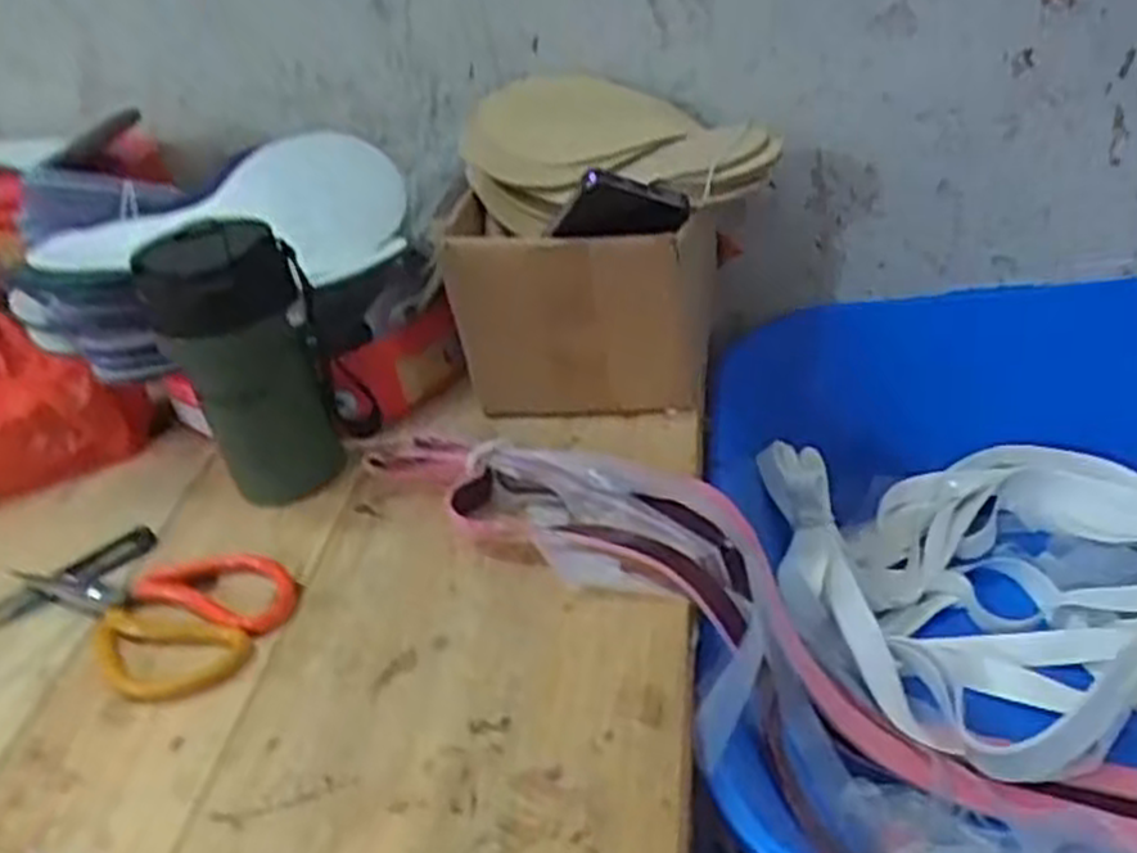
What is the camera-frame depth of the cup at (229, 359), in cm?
66.9
